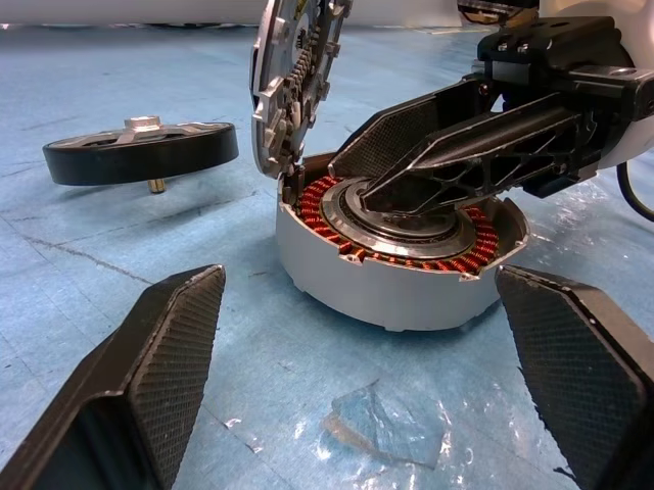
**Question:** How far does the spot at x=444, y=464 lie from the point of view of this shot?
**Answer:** 10.4 cm

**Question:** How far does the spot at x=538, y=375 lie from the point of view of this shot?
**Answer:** 8.3 cm

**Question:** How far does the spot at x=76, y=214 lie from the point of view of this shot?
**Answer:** 17.3 cm

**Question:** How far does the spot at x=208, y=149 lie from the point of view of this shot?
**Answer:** 17.0 cm

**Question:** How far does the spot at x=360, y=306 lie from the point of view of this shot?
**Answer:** 12.4 cm

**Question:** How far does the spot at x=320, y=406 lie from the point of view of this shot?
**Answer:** 11.3 cm

